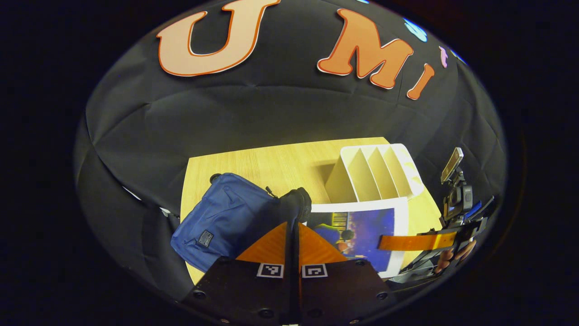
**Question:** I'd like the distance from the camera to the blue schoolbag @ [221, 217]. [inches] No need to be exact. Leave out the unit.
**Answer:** 13

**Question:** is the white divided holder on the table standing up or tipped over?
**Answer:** standing up

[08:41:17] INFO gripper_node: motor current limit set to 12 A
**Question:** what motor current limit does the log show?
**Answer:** the motor current limit is set to 12 A.

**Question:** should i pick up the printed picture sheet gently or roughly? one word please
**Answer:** gently

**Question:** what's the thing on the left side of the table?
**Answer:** a blue bag

